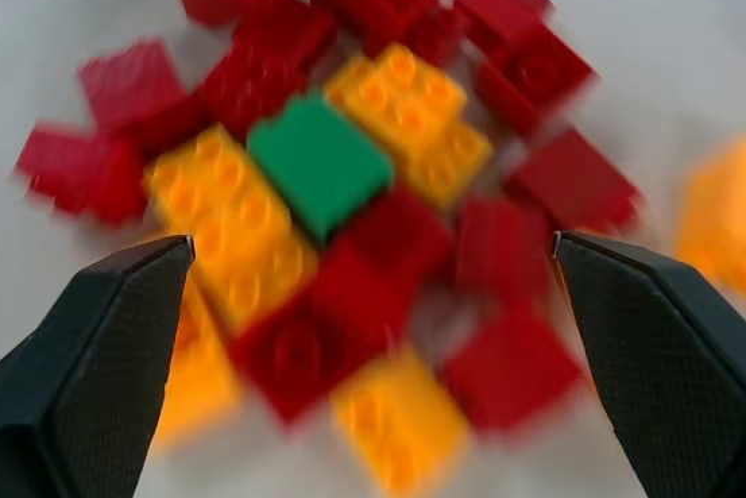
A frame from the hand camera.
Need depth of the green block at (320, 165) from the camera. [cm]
That's 16.1 centimeters.

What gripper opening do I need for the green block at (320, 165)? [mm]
It's about 40 millimeters across.

